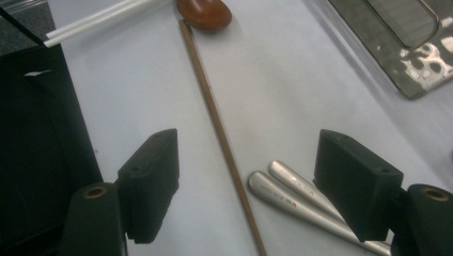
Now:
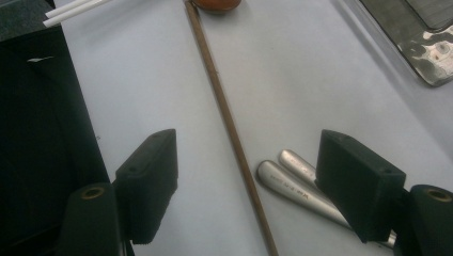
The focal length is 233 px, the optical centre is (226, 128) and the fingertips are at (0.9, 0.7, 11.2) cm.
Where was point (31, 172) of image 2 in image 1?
[28, 183]
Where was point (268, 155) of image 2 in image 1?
[258, 165]
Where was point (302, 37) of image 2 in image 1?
[290, 54]
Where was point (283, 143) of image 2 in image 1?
[273, 154]
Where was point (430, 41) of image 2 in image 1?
[406, 57]
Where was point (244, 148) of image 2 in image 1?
[236, 158]
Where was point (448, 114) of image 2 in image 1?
[425, 125]
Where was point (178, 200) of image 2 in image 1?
[172, 209]
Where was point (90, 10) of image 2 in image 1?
[89, 29]
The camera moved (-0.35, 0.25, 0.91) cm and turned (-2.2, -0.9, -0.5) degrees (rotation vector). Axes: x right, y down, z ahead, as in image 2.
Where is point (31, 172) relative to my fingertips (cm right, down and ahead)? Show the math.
In image 1: (28, 183)
Lens distortion: small
Without the rotation = (28, 183) rotated by (2.2, 0.9, 0.5) degrees = (35, 171)
Parallax in x = 35 - 31 = 4 px, too small to triangulate
Estimated depth ≈ 18.8 cm
Right of the camera ≈ -15.9 cm
Down from the camera ≈ 3.6 cm
From the fingertips = (right, down, depth) - fingertips = (-15.9, 3.6, 18.8) - (0.9, 0.7, 11.2) = (-16.8, 2.9, 7.6) cm
Between the fingers? no
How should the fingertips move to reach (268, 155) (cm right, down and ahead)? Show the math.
In image 1: (258, 165)
Lens distortion: small
Without the rotation = (258, 165) rotated by (2.2, 0.9, 0.5) degrees = (261, 156)
Parallax in x = 261 - 268 = -7 px, too small to triangulate
Estimated depth ≈ 17.7 cm
Right of the camera = (x - centre x) × depth / focal length = (268 - 226) × 17.7 / 233 = 3.2 cm
Down from the camera = (y - centre y) × depth / focal length = (155 - 128) × 17.7 / 233 = 2.1 cm
From the fingertips = (right, down, depth) - fingertips = (3.2, 2.1, 17.7) - (0.9, 0.7, 11.2) = (2.3, 1.4, 6.5) cm
Between the fingers? no
